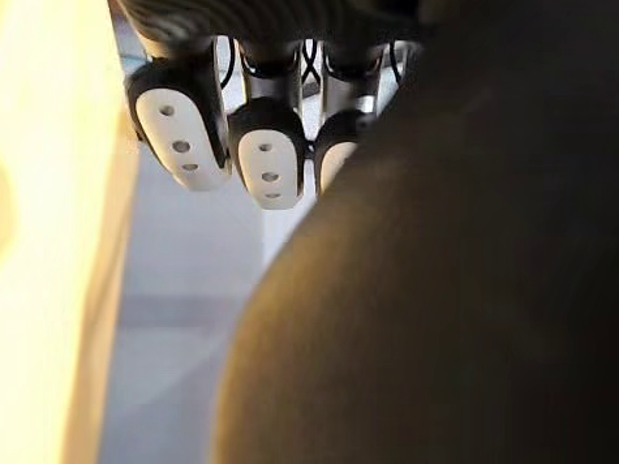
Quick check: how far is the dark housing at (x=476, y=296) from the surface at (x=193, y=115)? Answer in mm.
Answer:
71
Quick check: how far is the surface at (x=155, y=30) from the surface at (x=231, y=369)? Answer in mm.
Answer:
60
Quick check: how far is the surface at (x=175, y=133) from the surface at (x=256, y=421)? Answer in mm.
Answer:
67
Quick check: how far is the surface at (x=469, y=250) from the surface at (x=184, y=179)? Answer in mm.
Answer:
88
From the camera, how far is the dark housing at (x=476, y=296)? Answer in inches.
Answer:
1.8
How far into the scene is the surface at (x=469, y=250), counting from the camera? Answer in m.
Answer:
0.045
